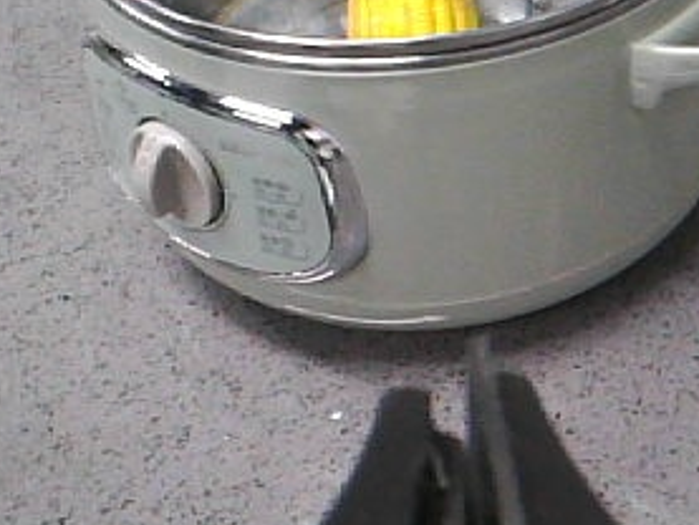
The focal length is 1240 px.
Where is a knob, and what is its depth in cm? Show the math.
Location: (172, 175)
Opposite edges: (132, 138), (214, 220)
Size in the image = sqrt((214 - 132)^2 + (220 - 138)^2) = 116 px
Physical size: about 3.8 cm
Depth = focal length * physical size / size in the image = 1240 * 3.8 / 116 = 40.6 cm
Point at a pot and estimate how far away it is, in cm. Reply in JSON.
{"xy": [425, 180], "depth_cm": 38.3}
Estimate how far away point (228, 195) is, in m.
0.40
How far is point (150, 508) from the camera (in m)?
0.41
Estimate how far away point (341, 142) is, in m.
0.37
